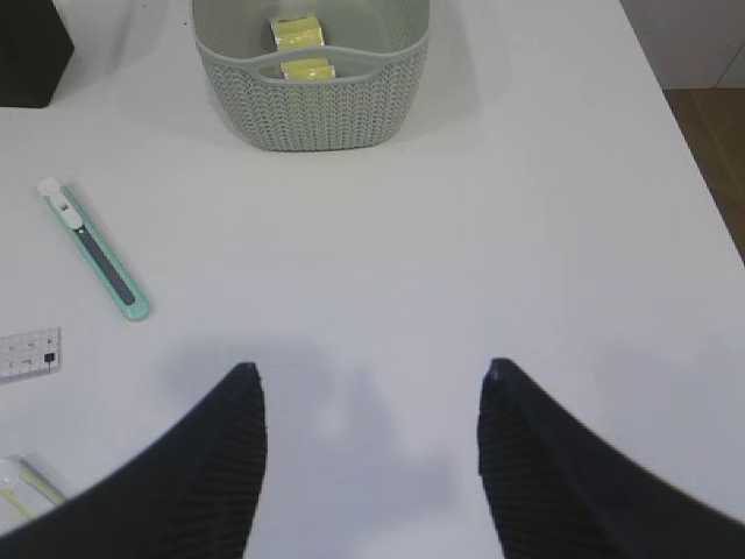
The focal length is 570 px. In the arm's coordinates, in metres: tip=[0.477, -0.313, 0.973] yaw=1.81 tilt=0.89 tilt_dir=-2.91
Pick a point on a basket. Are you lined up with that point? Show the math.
Basket: pixel (314, 89)
Going straight down, the gripper lands at: (359, 478)
Offset right in the image ≈ -0.026 m
Offset up in the image ≈ 0.219 m
Image right, in the arm's axes = (cos(yaw), sin(yaw)) = (cos(1.81), sin(1.81)) = (-0.237, 0.972)
Image up, in the arm's axes = (-sin(yaw), cos(yaw)) = (-0.972, -0.237)
Move = offset right * image right + offset up * image up = -0.026 * (-0.237, 0.972) + 0.219 * (-0.972, -0.237) = (-0.207, -0.077) m
New position = tip + move = (0.477, -0.313) + (-0.207, -0.077) = (0.270, -0.390) m
Length of the move = sqrt((-0.207)^2 + (-0.077)^2) = 0.221 m
Lined up (within 0.02 m)? 0.221 >= 0.02, so no
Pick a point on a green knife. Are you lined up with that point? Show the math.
Green knife: pixel (94, 247)
Going straight down, the gripper lands at: (359, 478)
Offset right in the image ≈ -0.165 m
Offset up in the image ≈ 0.140 m
Image right, in the arm's axes = (cos(yaw), sin(yaw)) = (cos(1.81), sin(1.81)) = (-0.237, 0.972)
Image up, in the arm's axes = (-sin(yaw), cos(yaw)) = (-0.972, -0.237)
Move = offset right * image right + offset up * image up = -0.165 * (-0.237, 0.972) + 0.140 * (-0.972, -0.237) = (-0.097, -0.194) m
New position = tip + move = (0.477, -0.313) + (-0.097, -0.194) = (0.380, -0.507) m
Length of the move = sqrt((-0.097)^2 + (-0.194)^2) = 0.217 m
Lined up (within 0.02 m)? 0.217 >= 0.02, so no
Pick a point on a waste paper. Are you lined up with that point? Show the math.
Waste paper: pixel (298, 34)
Going straight down, the gripper lands at: (359, 478)
Offset right in the image ≈ -0.046 m
Offset up in the image ≈ 0.339 m
Image right, in the arm's axes = (cos(yaw), sin(yaw)) = (cos(1.81), sin(1.81)) = (-0.237, 0.972)
Image up, in the arm's axes = (-sin(yaw), cos(yaw)) = (-0.972, -0.237)
Move = offset right * image right + offset up * image up = -0.046 * (-0.237, 0.972) + 0.339 * (-0.972, -0.237) = (-0.319, -0.125) m
New position = tip + move = (0.477, -0.313) + (-0.319, -0.125) = (0.158, -0.438) m
Length of the move = sqrt((-0.319)^2 + (-0.125)^2) = 0.343 m
Lined up (within 0.02 m)? 0.343 >= 0.02, so no
